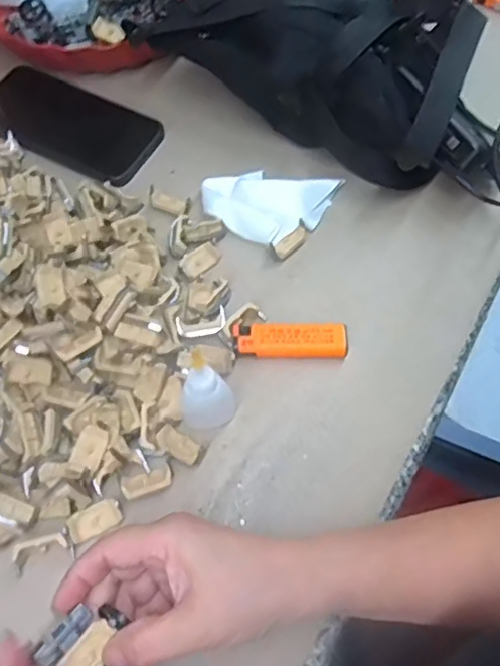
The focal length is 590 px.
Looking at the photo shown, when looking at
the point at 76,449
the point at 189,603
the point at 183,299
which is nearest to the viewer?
the point at 189,603

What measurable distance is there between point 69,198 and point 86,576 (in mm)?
283

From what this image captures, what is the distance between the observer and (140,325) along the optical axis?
0.393 m

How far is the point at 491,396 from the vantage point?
68.8 cm

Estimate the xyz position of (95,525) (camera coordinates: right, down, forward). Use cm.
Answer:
(-9.6, 11.9, 36.9)

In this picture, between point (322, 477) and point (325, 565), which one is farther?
point (322, 477)

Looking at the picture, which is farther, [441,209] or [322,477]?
[441,209]

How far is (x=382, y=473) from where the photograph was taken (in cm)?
38.9

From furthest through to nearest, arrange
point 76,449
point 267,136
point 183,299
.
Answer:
1. point 267,136
2. point 183,299
3. point 76,449

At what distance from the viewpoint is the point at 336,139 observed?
455 millimetres

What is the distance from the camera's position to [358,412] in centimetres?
40.8

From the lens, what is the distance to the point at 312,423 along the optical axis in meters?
0.404

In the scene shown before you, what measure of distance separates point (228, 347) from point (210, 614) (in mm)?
179

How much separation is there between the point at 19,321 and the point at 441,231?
1.066 feet

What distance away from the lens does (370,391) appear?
416mm

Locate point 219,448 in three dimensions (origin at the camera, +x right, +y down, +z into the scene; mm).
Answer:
(-20, 76, 394)

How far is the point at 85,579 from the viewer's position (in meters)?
0.315

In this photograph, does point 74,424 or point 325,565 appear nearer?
point 325,565

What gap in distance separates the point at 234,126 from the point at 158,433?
0.303 metres

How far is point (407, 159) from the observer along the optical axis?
0.450 meters

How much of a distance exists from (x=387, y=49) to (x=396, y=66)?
0.015m

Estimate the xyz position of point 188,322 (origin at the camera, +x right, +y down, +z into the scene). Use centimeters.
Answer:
(-4.5, -0.8, 43.1)

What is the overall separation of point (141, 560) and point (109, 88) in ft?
1.397
